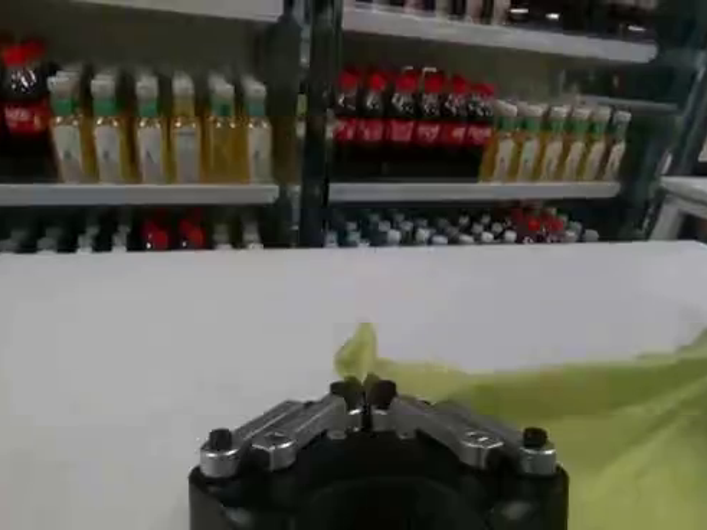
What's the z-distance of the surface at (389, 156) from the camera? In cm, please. 112.0 cm
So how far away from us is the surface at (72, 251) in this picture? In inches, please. 38.8 in
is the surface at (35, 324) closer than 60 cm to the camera yes
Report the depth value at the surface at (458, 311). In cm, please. 46.8 cm
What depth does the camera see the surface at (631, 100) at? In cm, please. 134.3 cm
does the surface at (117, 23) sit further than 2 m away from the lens no
